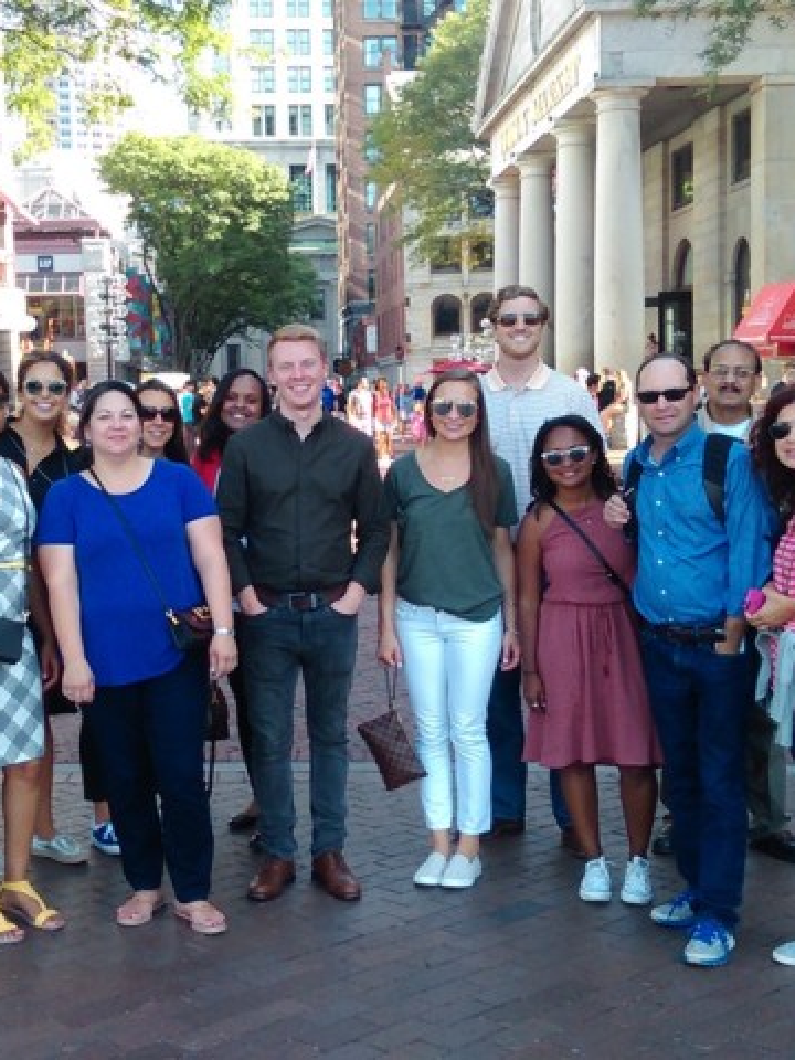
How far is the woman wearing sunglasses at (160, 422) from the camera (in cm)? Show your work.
Endpoints: (152, 379), (168, 460)
True size ~ 34.2 cm
Size in the image = sqrt((168 - 152)**2 + (460 - 379)**2) = 83 px
Focal length ~ 1560 px
Depth = focal length * true size / size in the image = 1560 * 34.2 / 83 = 642.8 cm
